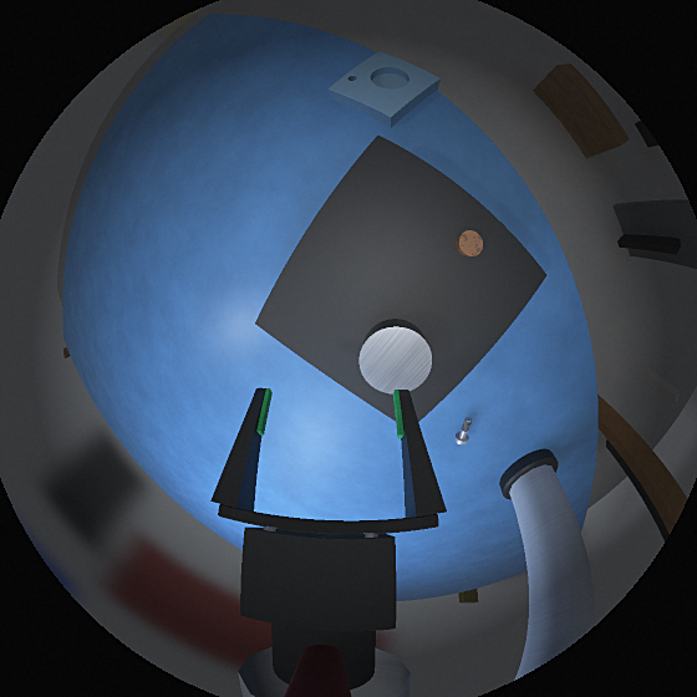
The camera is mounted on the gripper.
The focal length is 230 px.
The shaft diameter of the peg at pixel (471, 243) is 1.5 centimeters.
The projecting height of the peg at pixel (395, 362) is 1.9 centimeters.
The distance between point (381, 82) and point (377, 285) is 18.9 centimeters.
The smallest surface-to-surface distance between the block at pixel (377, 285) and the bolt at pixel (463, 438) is 5.8 centimeters.
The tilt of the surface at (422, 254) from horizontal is 0°.
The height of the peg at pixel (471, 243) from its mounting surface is 0.7 centimeters.
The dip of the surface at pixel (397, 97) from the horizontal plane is 0°.
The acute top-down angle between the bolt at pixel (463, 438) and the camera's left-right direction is 89°.
